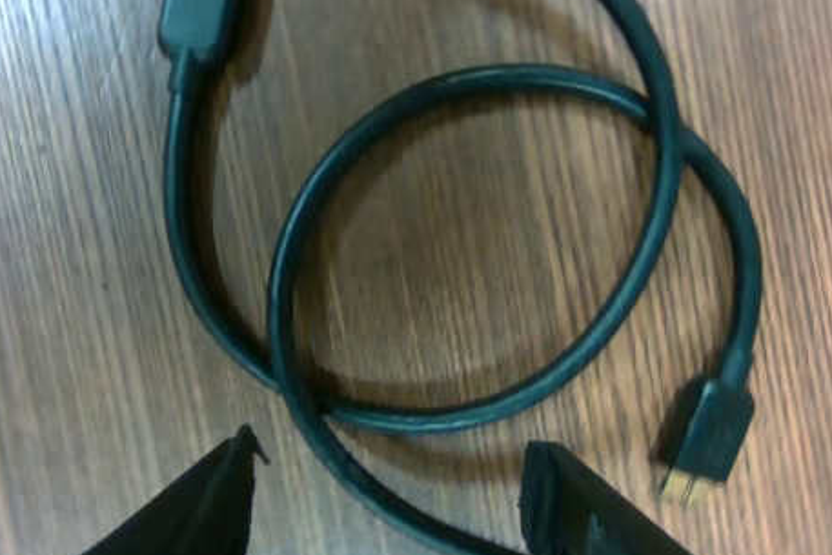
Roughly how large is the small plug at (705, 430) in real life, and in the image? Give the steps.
Actual size: about 2.9 cm
Edge pixels: (679, 502), (722, 384)
Apparent size = sqrt((722 - 679)^2 + (502 - 384)^2) = 126 px
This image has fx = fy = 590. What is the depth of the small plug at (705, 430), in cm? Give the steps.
Depth = focal length * actual size / apparent size = 590 * 2.9 / 126 = 13.6 cm
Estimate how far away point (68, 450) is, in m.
0.126
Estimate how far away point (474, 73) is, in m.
0.125
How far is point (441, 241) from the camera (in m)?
0.128
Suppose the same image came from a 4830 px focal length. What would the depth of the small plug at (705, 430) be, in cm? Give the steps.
Depth = focal length * actual size / apparent size = 4830 * 2.9 / 126 = 111.2 cm
